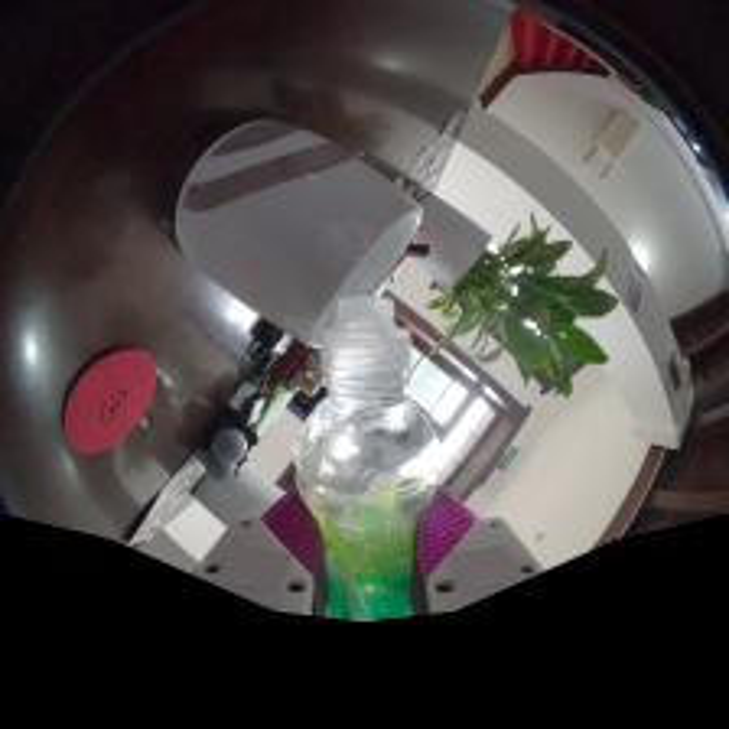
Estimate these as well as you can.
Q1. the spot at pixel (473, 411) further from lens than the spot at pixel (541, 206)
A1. Yes.

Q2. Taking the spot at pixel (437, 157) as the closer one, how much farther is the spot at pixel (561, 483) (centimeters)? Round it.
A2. Something like 201 centimeters.

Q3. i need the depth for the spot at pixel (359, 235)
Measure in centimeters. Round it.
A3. It's roughly 9 centimeters from the lens.

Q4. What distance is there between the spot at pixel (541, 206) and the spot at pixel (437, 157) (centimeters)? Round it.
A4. 89 centimeters or so.

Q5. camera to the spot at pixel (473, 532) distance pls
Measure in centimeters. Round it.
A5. The depth is 8 centimeters.

